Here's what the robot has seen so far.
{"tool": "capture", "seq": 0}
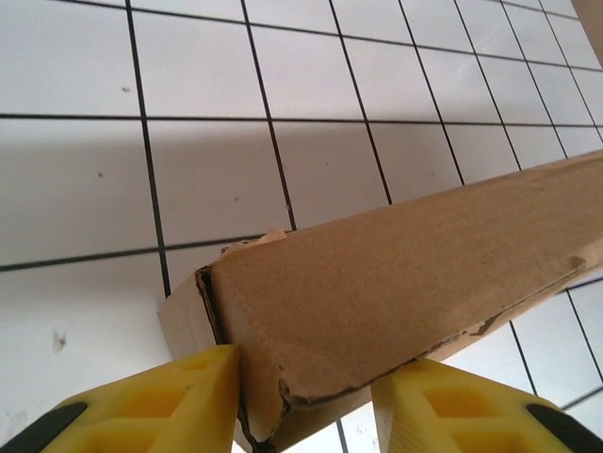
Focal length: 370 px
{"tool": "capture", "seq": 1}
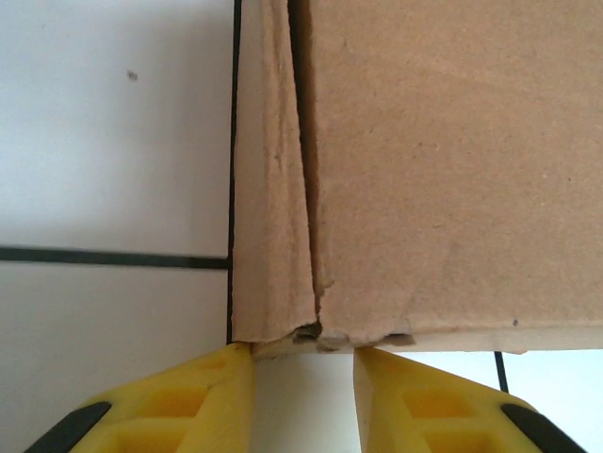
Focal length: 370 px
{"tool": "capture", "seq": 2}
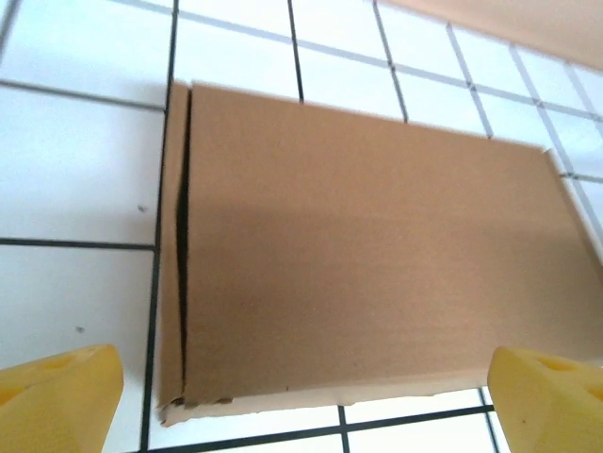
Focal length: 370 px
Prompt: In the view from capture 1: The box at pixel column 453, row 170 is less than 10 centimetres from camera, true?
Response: yes

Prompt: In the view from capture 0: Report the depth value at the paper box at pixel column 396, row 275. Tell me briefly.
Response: Somewhere near 9.6 centimetres.

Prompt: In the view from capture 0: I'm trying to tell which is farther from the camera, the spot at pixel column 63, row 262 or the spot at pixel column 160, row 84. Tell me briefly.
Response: Probably the spot at pixel column 160, row 84.

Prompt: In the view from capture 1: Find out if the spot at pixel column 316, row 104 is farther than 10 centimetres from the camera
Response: no

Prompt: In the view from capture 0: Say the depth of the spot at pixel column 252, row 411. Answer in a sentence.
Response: That's 8.8 centimetres.

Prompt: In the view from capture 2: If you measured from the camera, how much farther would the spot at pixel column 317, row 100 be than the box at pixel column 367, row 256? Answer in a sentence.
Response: The spot at pixel column 317, row 100 is farther by 11.1 centimetres.

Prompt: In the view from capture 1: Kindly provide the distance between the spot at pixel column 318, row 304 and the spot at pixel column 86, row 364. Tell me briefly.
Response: approx 6.3 centimetres

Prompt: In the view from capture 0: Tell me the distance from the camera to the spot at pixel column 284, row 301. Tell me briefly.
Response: Close to 8.5 centimetres.

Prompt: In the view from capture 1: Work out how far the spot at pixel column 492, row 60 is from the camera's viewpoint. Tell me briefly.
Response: About 9.5 centimetres from the camera.

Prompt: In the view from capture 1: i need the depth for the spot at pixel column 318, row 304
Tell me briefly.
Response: About 6.1 centimetres from the camera.

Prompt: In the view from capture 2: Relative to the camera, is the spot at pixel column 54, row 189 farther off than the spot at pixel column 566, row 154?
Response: no

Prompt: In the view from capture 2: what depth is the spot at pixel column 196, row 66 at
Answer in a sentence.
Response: It's 27.5 centimetres away.

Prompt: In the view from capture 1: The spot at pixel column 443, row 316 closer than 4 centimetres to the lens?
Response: no

